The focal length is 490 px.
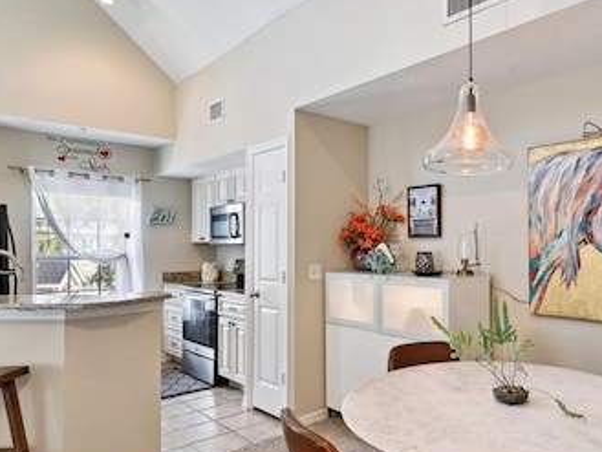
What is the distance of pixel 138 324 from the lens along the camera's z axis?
3.13 metres

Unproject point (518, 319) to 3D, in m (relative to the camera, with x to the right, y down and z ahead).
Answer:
(1.45, 0.62, 3.01)

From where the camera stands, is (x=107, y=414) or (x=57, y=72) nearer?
(x=107, y=414)

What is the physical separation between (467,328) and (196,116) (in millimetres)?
3708

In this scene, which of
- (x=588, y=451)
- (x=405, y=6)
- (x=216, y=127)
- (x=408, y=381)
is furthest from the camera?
(x=216, y=127)

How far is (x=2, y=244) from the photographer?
5.04 m

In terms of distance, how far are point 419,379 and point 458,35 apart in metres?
1.80

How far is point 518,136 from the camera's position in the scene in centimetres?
306

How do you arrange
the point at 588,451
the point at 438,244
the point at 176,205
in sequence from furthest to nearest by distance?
the point at 176,205 > the point at 438,244 > the point at 588,451

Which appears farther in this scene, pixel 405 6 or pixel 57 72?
pixel 57 72

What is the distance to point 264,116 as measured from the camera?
4.35 meters

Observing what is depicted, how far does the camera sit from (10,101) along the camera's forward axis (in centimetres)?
510

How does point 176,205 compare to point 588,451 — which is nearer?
point 588,451

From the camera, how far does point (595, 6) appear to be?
2026 mm

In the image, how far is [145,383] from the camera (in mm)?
3151

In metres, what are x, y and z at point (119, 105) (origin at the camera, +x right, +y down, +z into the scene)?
(-1.75, -1.21, 5.62)

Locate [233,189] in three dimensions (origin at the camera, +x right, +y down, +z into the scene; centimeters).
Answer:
(-67, -39, 574)

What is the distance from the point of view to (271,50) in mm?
4264

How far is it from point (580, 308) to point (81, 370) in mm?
2818

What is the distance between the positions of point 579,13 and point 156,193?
5.33 meters

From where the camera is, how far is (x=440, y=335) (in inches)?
125

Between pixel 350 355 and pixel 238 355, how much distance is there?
135cm

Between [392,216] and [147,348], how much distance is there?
201 cm
